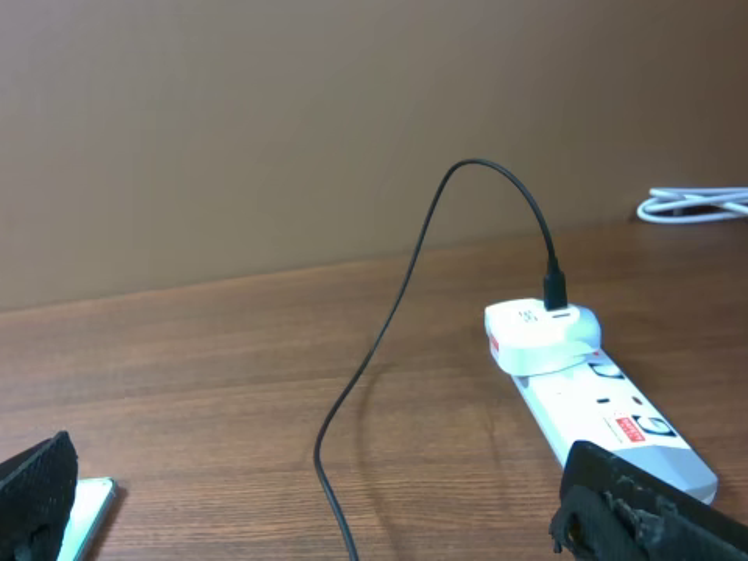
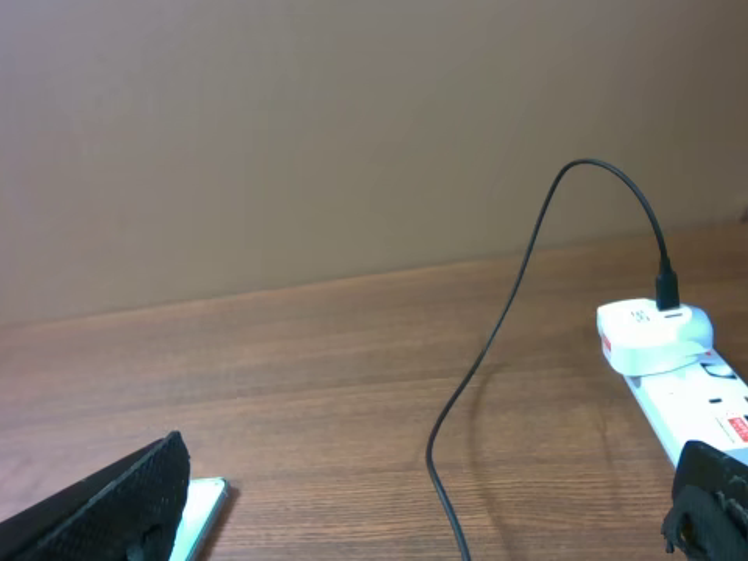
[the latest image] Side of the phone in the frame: left.
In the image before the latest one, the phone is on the left.
